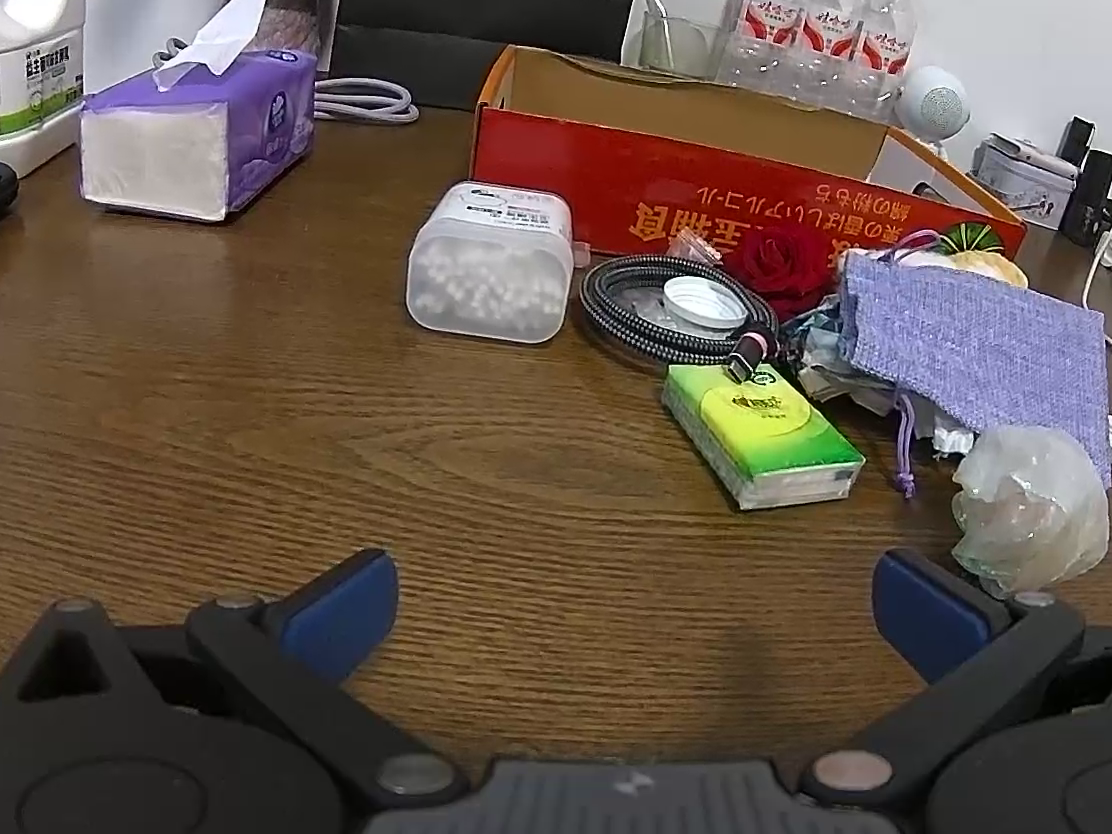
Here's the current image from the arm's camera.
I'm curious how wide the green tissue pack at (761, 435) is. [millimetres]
around 71 millimetres
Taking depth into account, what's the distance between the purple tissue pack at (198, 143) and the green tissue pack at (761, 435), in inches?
around 11.9 inches
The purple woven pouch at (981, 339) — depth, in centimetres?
around 31.2 centimetres
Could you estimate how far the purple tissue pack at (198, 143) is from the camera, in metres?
around 0.316 metres
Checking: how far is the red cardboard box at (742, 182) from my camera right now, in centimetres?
around 37.9 centimetres
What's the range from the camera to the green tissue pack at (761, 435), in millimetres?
around 251 millimetres
